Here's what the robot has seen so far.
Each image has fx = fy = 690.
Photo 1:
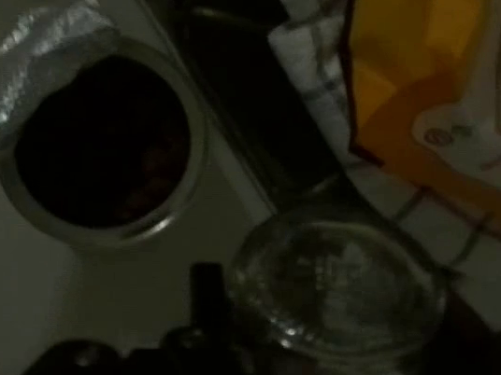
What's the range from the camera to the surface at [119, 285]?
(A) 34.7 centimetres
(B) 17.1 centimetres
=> A
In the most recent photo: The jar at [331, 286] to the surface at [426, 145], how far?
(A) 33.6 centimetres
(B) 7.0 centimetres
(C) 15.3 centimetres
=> C
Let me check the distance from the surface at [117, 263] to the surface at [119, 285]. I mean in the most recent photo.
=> 1.2 centimetres.
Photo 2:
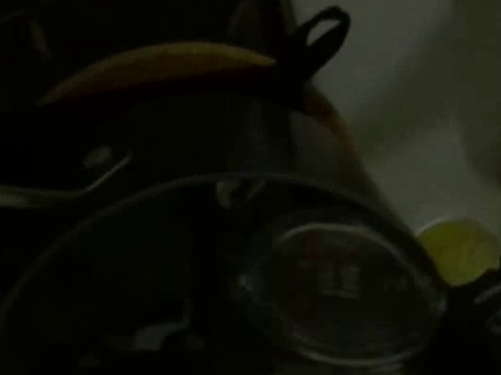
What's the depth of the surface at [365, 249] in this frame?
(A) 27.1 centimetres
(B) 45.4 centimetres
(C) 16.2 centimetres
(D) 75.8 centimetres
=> C
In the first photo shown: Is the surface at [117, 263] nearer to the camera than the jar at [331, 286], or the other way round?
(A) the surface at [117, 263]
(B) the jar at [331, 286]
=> B
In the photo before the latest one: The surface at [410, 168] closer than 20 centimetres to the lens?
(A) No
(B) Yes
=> A
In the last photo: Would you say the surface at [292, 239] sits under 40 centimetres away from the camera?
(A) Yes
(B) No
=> A
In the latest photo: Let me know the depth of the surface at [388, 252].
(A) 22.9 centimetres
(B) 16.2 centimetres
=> B
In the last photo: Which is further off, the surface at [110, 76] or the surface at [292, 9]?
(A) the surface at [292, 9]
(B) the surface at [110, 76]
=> A
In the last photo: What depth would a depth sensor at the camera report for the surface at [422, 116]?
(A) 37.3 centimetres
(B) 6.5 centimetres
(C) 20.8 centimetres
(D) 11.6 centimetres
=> A
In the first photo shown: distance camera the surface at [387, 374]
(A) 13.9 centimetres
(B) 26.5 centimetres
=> A
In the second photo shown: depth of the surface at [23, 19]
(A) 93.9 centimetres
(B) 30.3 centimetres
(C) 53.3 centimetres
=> B
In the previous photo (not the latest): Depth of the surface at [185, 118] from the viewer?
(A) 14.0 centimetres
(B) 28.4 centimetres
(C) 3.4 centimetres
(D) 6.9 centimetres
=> B
